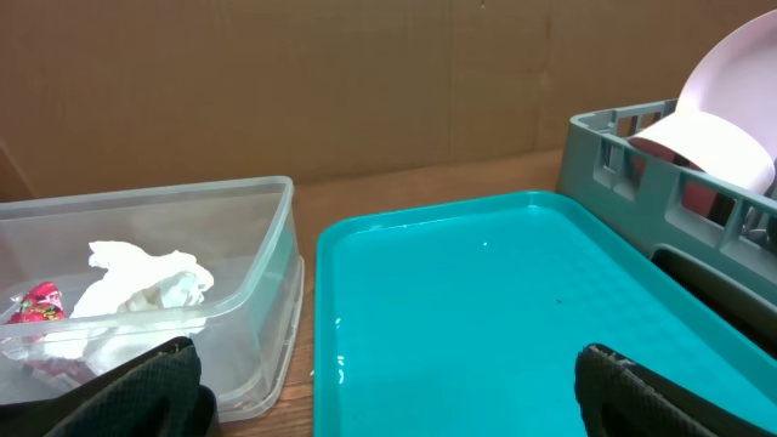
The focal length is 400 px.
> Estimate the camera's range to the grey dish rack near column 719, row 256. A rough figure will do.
0.30 metres
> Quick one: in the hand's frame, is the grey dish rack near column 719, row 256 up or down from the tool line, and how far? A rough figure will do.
down 0.09 metres
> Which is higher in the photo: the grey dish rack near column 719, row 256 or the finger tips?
the grey dish rack near column 719, row 256
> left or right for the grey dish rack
right
